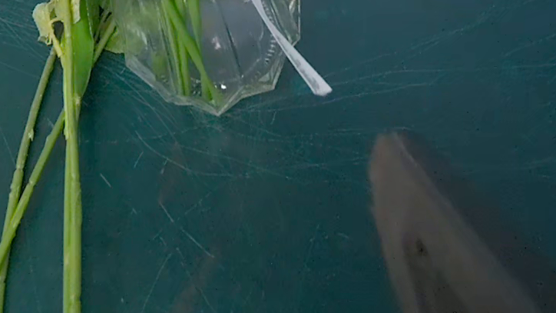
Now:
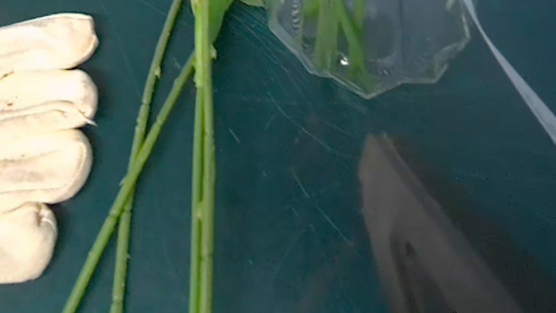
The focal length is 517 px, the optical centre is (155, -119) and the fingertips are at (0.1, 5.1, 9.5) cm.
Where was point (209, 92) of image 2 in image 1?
[75, 140]
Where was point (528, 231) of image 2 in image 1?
[355, 203]
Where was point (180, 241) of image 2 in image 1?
[53, 299]
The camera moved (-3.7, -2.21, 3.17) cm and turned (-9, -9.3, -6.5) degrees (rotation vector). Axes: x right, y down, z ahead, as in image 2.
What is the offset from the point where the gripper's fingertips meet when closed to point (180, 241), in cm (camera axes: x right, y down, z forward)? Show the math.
Same point in image 1: (53, 299)
Lens distortion: small
Without the rotation = (53, 299) rotated by (9, 9.3, 6.5) degrees = (108, 164)
Disparity in y = 164 - 241 = -77 px
Pixels from centre = 164 - (-119) = 283 px
Depth = (focal length * move down - pixels from centre * move ahead) / disparity = (517 * (-2.21) - 283 * 3.17) / (-77) = (-1142.57 - 897.11) / (-77) = -2039.68 / (-77) = 26.5 cm
Right of the camera ≈ 1.2 cm
Down from the camera ≈ 17.2 cm
Offset = (right, down, depth) - fingertips = (1.2, 17.2, 26.5) - (0.1, 5.1, 9.5) = (1.1, 12.1, 17.0) cm
Is that point where the fingertips would close? no
